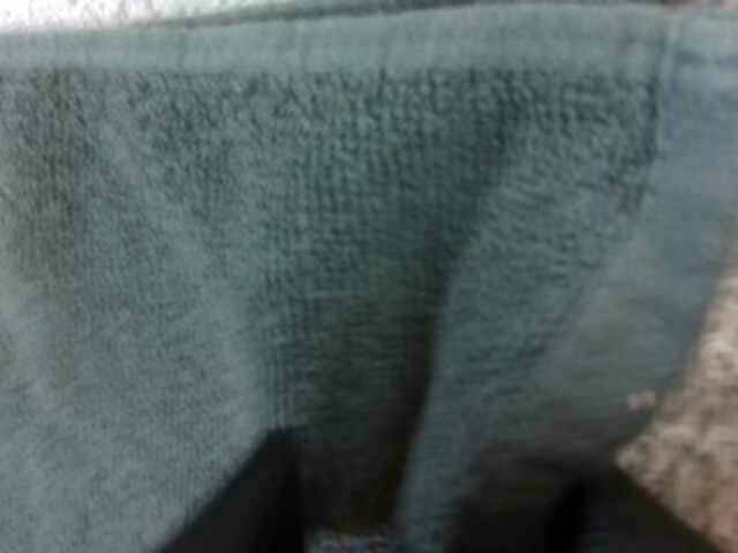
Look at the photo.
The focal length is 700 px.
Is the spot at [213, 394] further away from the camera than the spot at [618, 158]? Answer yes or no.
Yes.
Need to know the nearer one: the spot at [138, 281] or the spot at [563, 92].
The spot at [563, 92].
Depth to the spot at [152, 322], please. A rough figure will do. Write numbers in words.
Six inches.
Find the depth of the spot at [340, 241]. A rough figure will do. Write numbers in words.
Five inches.
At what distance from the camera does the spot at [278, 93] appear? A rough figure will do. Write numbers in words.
Five inches.
